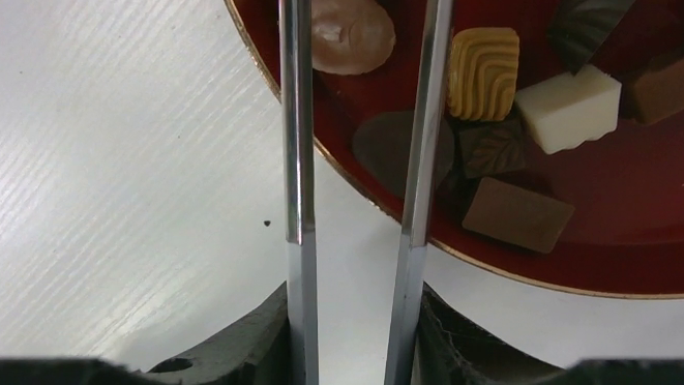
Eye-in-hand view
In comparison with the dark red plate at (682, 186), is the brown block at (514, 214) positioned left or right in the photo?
left
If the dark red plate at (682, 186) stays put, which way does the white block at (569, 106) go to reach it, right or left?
right
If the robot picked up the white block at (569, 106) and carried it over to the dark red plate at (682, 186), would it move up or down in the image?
down
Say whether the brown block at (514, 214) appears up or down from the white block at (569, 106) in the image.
down
